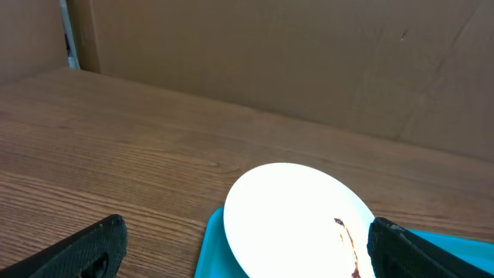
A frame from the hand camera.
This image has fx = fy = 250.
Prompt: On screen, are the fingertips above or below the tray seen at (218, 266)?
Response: above

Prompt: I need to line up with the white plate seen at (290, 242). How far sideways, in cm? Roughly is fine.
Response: 5 cm right

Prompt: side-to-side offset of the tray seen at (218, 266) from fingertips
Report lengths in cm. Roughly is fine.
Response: 3 cm left

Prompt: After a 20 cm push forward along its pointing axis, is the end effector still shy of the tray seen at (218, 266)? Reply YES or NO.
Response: NO

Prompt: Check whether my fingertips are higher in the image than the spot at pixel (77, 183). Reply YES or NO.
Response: NO

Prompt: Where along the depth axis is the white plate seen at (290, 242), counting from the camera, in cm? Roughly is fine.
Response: 28 cm

